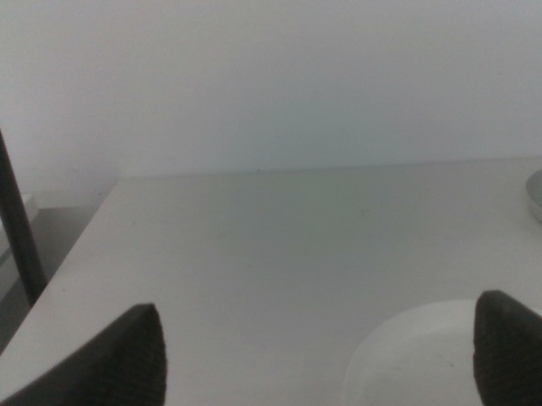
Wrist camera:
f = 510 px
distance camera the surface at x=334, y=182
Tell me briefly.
From the viewpoint of this photo, the surface at x=334, y=182 is 628 mm away.

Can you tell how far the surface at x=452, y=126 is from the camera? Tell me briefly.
The surface at x=452, y=126 is at a depth of 631 mm.

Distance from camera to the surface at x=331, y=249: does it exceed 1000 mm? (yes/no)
No

